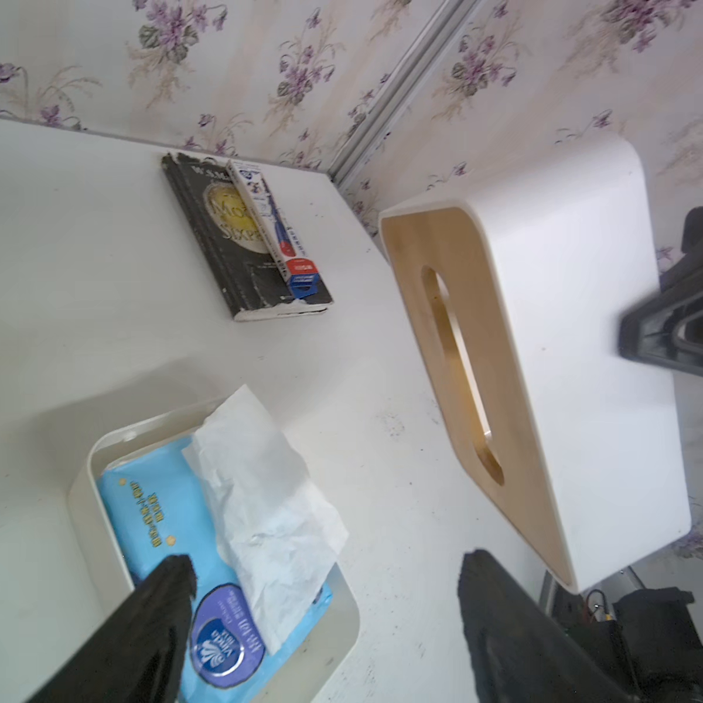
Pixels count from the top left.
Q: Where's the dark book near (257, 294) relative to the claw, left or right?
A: left
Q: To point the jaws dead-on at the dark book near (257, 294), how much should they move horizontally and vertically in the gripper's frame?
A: left by 8.0 cm, down by 6.0 cm
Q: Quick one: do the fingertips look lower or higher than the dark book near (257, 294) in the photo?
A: lower
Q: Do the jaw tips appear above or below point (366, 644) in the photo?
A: above
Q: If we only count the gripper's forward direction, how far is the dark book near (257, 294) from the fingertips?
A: 34.9 cm
